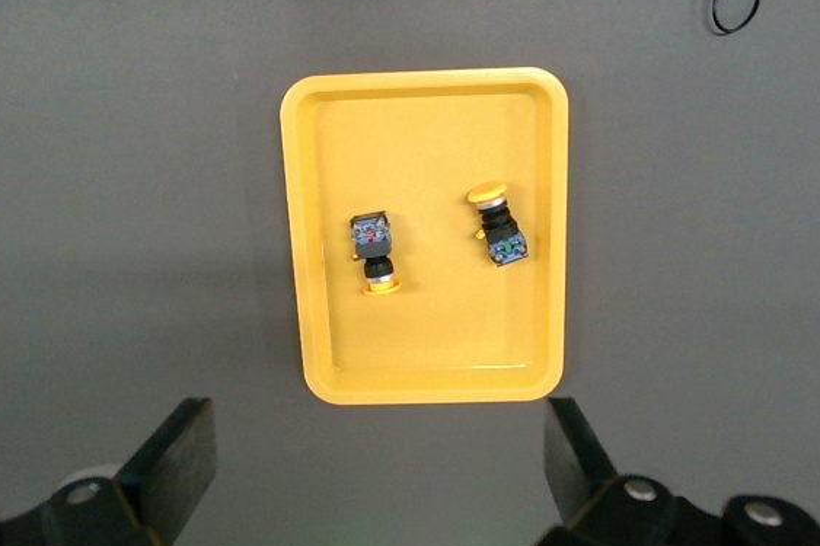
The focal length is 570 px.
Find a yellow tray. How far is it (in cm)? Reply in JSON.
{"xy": [431, 143], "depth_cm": 55.0}
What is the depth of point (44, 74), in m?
0.553
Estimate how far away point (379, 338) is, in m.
0.599
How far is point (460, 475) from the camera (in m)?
0.634
